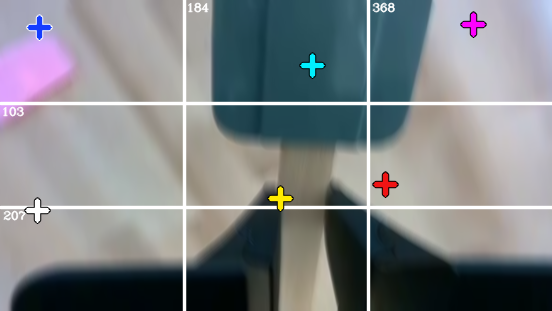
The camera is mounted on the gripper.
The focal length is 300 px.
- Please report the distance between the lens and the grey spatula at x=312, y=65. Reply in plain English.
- Depth: 85 mm.
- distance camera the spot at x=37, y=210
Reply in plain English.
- It's 201 mm away.
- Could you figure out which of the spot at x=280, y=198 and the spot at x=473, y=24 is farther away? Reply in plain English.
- The spot at x=473, y=24, by depth.
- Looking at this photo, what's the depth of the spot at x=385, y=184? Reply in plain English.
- The spot at x=385, y=184 sits about 210 mm away.
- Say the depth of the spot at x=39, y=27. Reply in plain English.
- It's 182 mm away.
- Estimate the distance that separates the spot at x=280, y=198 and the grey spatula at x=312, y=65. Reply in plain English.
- I'd say 41 mm.
